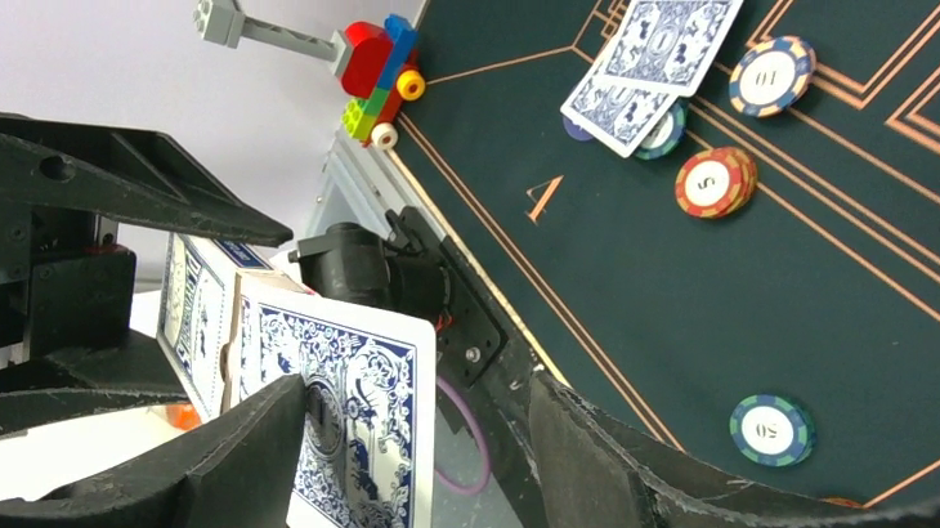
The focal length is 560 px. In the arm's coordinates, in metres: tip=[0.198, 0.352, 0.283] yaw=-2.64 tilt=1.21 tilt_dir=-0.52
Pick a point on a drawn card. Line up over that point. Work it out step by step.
Drawn card: pixel (671, 32)
Where the gripper would land: (411, 415)
Error right in the picture: about -0.050 m (measured parallel to the ground, though from here the point appears right of the landing spot)
Error up in the picture: about 0.231 m
Picture right, in the arm's axes = (cos(yaw), sin(yaw)) = (cos(-2.64), sin(-2.64)) = (-0.877, -0.481)
Picture up, in the arm's axes = (-sin(yaw), cos(yaw)) = (0.481, -0.877)
Move = error right * picture right + error up * picture up = -0.050 * (-0.877, -0.481) + 0.231 * (0.481, -0.877) = (0.155, -0.179) m
Target = tip + move = (0.198, 0.352) + (0.155, -0.179) = (0.353, 0.173) m
Length of the move = sqrt(0.155^2 + (-0.179)^2) = 0.237 m
Lined up before the move (within 0.02 m)? 0.237 >= 0.02, so no
